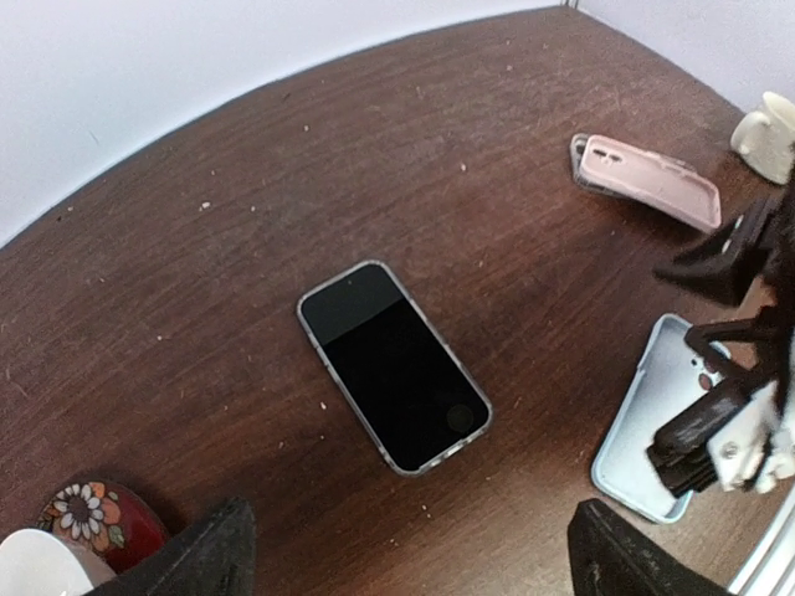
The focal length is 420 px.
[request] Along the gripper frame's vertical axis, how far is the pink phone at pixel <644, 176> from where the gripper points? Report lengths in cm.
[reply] Up by 6.1 centimeters
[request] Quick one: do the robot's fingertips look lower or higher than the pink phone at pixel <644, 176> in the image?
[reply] Lower
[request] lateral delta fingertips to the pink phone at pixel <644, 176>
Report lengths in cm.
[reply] Right by 23.2 centimeters
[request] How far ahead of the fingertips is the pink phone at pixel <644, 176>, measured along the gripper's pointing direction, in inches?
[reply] 12.7 inches
